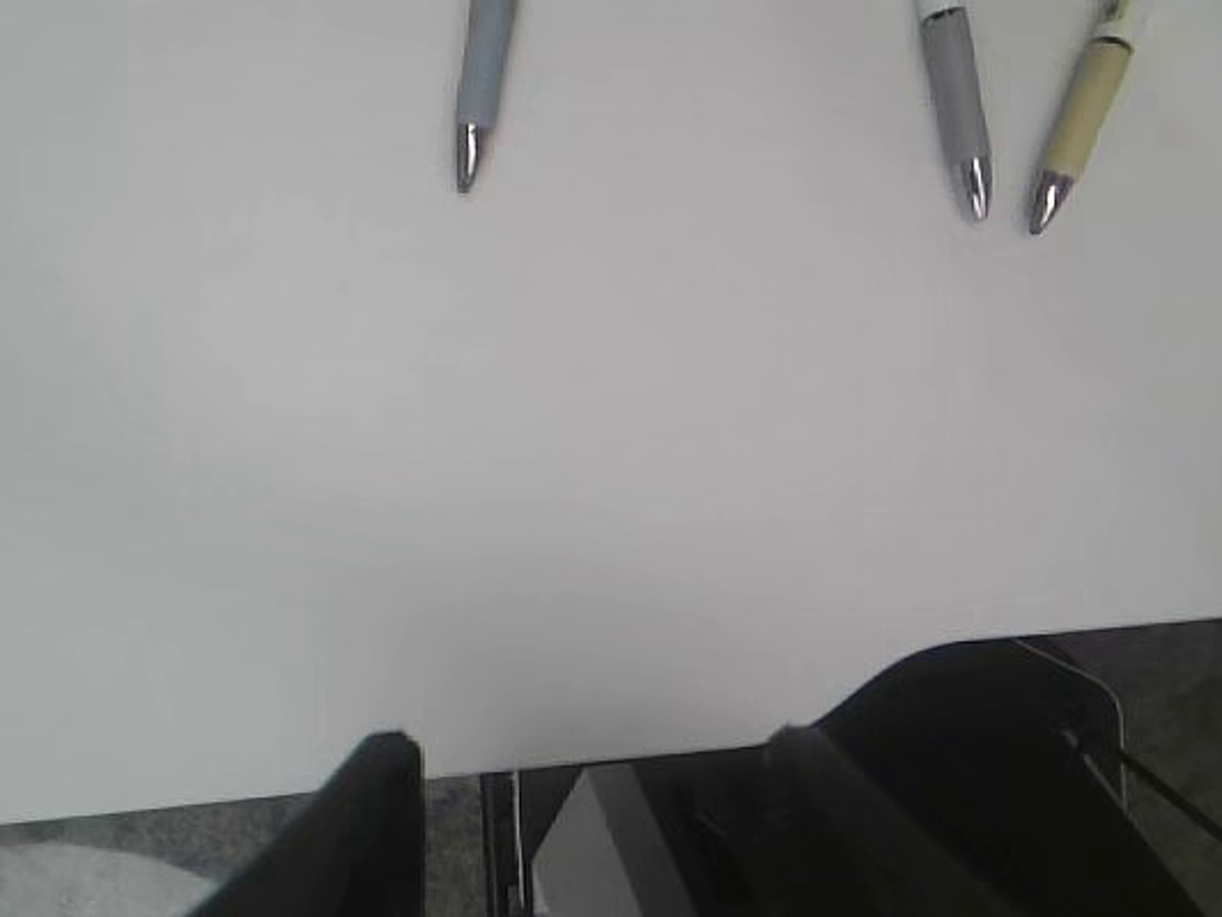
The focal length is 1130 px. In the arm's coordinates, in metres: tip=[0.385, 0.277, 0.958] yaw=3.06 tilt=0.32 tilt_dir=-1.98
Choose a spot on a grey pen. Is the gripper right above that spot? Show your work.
Grey pen: at (481, 116)
Going straight down, the gripper lands at: (509, 588)
Gap right in the picture ≈ -0.008 m
Gap up in the picture ≈ 0.124 m
Picture right, in the arm's axes = (cos(yaw), sin(yaw)) = (cos(3.06), sin(3.06)) = (-0.997, 0.082)
Picture up, in the arm's axes = (-sin(yaw), cos(yaw)) = (-0.082, -0.997)
Move = gap right · picture right + gap up · picture up = -0.008 · (-0.997, 0.082) + 0.124 · (-0.082, -0.997) = (-0.002, -0.124) m
Goal = tip + move = (0.385, 0.277) + (-0.002, -0.124) = (0.383, 0.153) m
Length of the move = √((-0.002)² + (-0.124)²) = 0.124 m
Lined up (within 0.02 m)? 0.124 ≥ 0.02, so no
